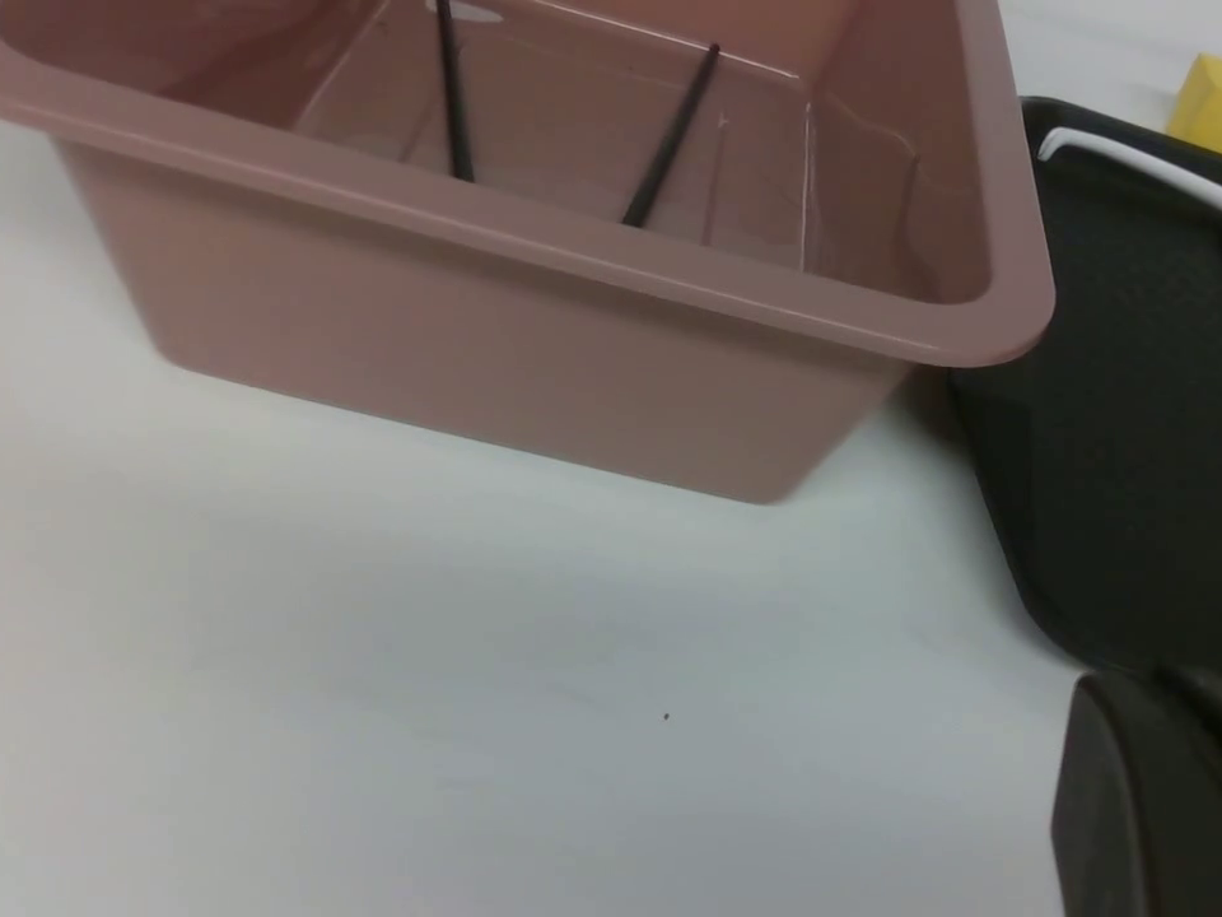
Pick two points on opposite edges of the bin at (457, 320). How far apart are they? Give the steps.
True size ≈ 20.0 cm
Edge pixels: (108, 252), (1048, 252)
Size in pixels = 1048 - 108 = 940 px
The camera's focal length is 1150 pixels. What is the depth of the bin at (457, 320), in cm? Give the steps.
Distance = focal length × true size / size in pixels = 1150 × 20.0 / 940 = 24.5 cm
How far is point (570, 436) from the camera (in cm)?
27.9
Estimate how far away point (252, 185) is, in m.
0.205
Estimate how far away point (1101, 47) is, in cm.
59.7
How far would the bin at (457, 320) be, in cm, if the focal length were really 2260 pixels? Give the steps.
Distance = focal length × true size / size in pixels = 2260 × 20.0 / 940 = 48.1 cm
